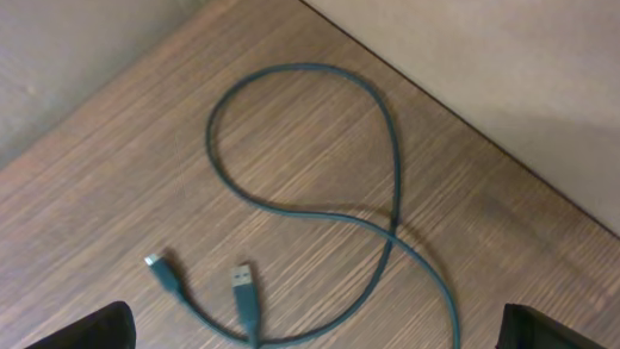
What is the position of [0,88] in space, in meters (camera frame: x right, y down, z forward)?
(-0.234, -0.065, 0.299)

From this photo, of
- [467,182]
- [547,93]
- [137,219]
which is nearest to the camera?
[547,93]

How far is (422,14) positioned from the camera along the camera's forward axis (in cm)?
23.6

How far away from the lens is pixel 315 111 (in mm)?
300

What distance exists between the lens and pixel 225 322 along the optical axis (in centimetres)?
25.5

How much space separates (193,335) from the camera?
25.6 cm

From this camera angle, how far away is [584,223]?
245mm

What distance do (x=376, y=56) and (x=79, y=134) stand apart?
0.824 ft

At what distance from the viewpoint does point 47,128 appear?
1.091ft

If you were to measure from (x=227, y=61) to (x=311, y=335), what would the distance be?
22.6cm

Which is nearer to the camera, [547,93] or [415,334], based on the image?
[547,93]

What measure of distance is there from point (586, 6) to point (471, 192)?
0.136 meters

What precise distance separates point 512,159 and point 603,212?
0.064 m

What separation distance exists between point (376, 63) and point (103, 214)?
24.0cm

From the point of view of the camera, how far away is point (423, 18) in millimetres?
238

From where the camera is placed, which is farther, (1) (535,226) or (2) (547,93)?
(1) (535,226)

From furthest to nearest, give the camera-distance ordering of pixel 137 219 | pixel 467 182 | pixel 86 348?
pixel 137 219, pixel 467 182, pixel 86 348

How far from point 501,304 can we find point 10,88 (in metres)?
0.386

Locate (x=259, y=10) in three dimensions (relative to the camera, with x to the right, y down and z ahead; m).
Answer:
(-0.044, -0.144, 0.343)

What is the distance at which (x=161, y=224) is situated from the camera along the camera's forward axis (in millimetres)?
285

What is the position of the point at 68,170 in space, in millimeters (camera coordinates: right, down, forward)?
(-191, -3, 312)

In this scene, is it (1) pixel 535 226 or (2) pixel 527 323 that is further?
(1) pixel 535 226

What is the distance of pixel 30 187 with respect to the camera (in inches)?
12.25
